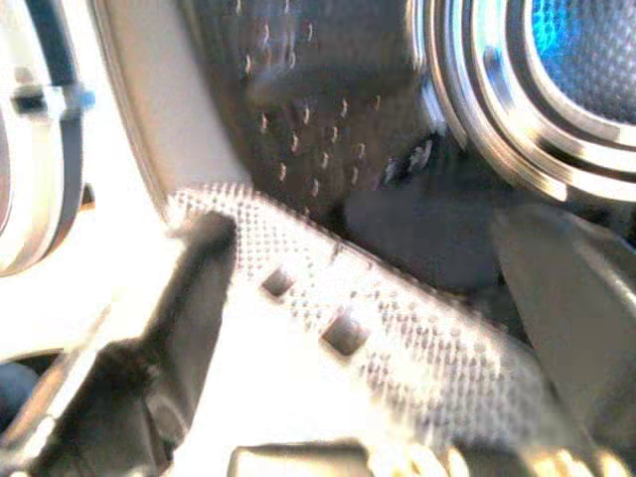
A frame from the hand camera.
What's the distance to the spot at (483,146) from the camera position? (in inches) 22.6in
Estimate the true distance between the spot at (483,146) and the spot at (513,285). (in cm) 53.2cm
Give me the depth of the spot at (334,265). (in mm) 235mm
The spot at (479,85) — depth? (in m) 0.561m
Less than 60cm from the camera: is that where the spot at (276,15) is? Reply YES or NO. YES
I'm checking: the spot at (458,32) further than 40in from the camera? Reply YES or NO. NO
